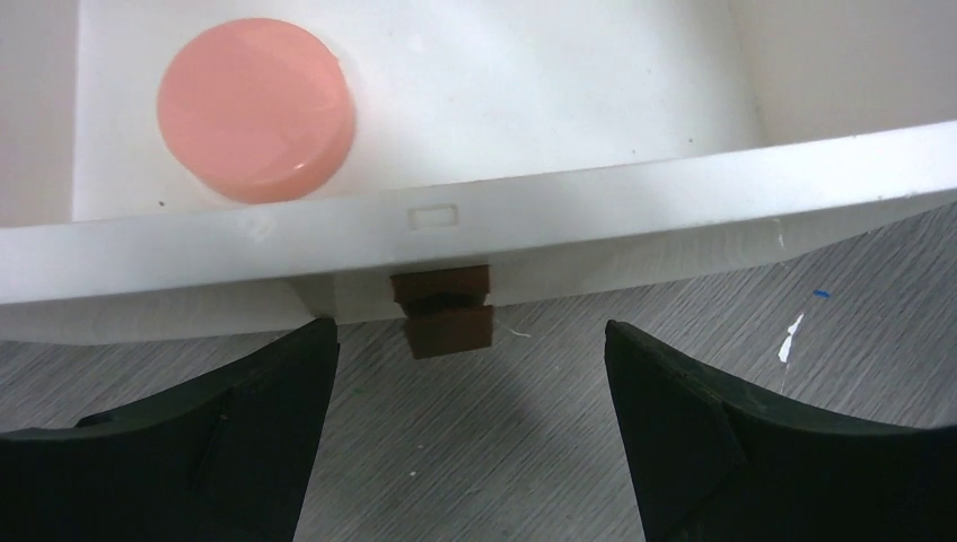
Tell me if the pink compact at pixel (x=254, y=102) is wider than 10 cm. no
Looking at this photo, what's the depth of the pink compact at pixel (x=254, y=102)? 14.2 cm
